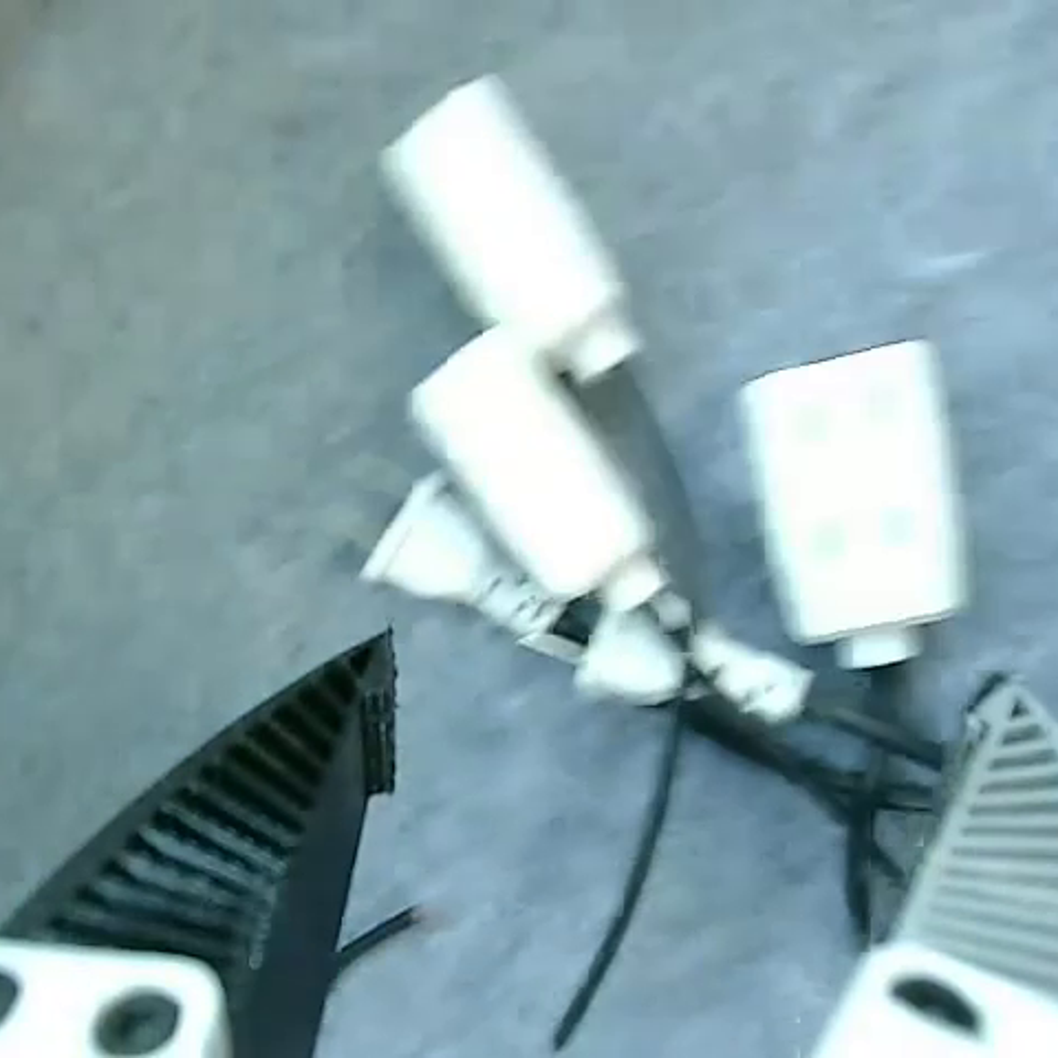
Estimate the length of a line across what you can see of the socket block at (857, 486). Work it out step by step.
True size: about 5.9 cm
Edge pixels: (832, 357), (892, 664)
Size in pixels = sqrt((892 - 832)^2 + (664 - 357)^2) = 313 px
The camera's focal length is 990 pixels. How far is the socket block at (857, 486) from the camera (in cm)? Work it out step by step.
Distance = focal length * true size / size in pixels = 990 * 5.9 / 313 = 18.7 cm
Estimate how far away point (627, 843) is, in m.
0.211
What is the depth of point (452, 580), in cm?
20.4
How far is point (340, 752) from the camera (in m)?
0.110
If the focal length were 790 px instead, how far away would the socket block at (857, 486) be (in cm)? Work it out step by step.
Distance = focal length * true size / size in pixels = 790 * 5.9 / 313 = 14.9 cm
